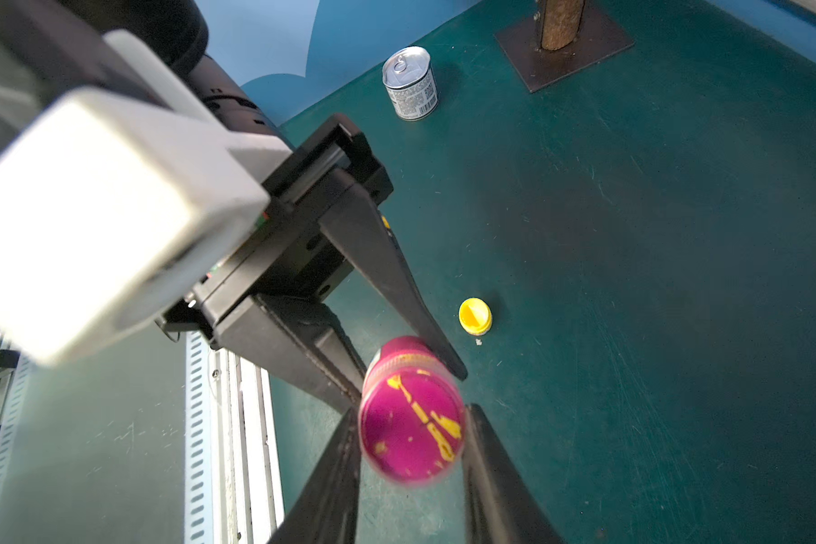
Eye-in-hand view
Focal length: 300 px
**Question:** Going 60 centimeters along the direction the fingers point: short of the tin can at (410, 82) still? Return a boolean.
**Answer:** false

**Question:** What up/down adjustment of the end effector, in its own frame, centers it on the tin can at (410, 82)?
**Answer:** up: 3.9 inches

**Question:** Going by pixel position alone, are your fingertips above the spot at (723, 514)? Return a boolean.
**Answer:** true

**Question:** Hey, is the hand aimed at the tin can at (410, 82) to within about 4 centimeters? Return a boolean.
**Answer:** false

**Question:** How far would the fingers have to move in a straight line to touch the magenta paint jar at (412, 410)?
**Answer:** 0.4 inches

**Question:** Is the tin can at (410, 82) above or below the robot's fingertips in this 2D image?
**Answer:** above

